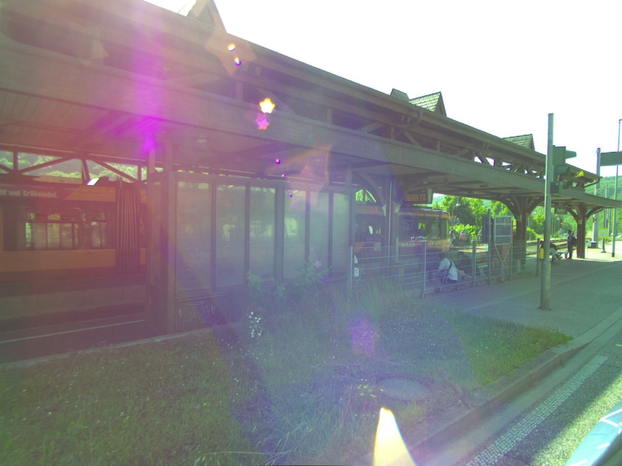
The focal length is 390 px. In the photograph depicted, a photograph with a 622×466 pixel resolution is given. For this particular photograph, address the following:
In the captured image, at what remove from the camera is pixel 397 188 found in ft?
35.4

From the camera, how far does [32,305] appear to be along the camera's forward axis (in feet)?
30.9

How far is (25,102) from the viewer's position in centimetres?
435

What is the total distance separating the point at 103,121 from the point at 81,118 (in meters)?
0.34

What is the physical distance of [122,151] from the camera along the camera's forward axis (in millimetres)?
7310

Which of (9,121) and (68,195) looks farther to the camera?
(68,195)

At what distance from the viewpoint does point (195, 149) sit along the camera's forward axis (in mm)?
7211

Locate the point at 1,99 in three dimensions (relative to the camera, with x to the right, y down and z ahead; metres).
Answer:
(-3.47, -1.44, 4.24)

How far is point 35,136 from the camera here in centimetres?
629

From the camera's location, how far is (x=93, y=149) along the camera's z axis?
22.9ft

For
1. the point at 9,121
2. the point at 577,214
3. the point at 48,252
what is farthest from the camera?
the point at 577,214

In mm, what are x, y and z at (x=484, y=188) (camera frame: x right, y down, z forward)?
(6202, -1547, 13954)

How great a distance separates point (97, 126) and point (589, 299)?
10.5 meters

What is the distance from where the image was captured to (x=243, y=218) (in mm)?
6027

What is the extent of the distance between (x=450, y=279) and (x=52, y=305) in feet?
33.6

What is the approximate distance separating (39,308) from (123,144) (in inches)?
217

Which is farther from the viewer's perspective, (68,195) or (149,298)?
(68,195)

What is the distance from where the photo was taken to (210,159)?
814cm

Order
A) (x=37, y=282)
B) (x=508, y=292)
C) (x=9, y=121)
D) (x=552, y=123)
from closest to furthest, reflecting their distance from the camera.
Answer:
(x=9, y=121), (x=552, y=123), (x=508, y=292), (x=37, y=282)

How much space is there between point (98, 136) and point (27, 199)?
7.71m

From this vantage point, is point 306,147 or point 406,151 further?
point 406,151

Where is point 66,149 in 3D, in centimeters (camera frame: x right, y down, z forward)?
(-439, -145, 684)

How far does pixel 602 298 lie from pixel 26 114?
11603 mm
